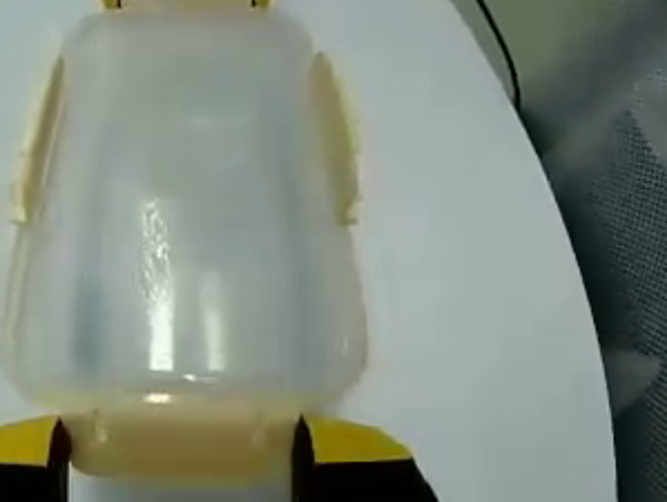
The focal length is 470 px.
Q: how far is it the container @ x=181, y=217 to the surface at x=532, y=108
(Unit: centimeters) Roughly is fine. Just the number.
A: 26
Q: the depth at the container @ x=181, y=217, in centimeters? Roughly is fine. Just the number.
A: 17
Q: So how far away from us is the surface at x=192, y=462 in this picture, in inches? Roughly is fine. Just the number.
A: 4
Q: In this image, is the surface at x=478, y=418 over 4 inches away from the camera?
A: Yes.
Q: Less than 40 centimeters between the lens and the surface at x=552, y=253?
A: Yes.
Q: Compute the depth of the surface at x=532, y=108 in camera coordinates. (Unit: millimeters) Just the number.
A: 310
